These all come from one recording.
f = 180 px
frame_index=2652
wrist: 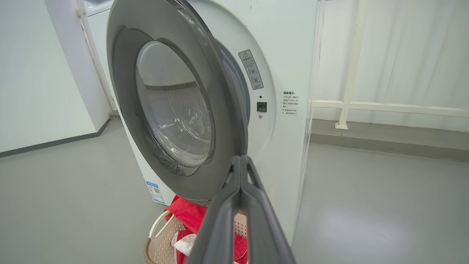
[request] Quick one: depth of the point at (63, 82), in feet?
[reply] 4.9
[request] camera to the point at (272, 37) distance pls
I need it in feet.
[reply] 1.1
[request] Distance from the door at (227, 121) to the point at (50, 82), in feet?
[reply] 6.5
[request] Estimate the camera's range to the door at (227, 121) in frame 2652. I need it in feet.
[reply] 0.9
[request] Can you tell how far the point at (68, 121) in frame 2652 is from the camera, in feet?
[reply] 5.2
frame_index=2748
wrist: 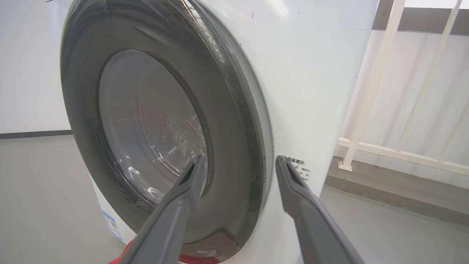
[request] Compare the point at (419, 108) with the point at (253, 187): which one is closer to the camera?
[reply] point at (253, 187)
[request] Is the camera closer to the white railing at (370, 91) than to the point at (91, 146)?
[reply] no
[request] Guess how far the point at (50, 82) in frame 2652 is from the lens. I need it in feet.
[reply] 4.8
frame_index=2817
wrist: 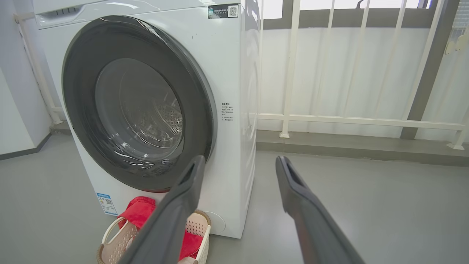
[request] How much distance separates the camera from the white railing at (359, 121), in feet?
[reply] 4.1
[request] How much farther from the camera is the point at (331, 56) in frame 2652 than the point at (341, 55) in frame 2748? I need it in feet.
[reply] 3.2
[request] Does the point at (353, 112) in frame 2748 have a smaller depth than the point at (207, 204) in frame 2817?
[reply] no
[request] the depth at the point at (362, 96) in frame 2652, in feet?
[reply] 3.8
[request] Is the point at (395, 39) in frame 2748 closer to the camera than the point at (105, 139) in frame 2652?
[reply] yes
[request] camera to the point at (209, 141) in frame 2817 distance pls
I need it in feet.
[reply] 1.5
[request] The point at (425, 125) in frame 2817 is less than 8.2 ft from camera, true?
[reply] yes
